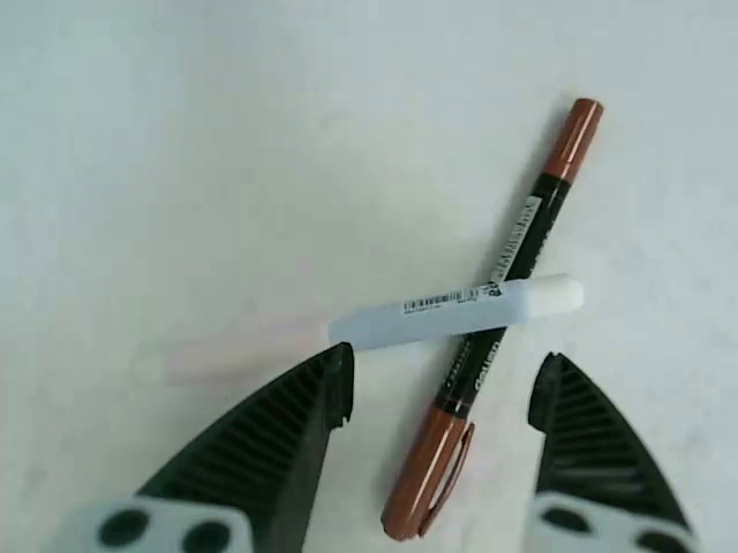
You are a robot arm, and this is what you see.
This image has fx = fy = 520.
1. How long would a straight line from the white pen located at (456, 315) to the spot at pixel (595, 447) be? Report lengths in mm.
About 90 mm
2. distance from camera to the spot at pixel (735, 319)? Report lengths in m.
About 0.172 m
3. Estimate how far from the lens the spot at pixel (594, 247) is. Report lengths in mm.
About 181 mm
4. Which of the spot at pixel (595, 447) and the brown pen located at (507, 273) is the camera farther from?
The brown pen located at (507, 273)
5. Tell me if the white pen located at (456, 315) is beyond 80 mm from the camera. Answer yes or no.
Yes
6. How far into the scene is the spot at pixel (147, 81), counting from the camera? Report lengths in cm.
About 20.8 cm
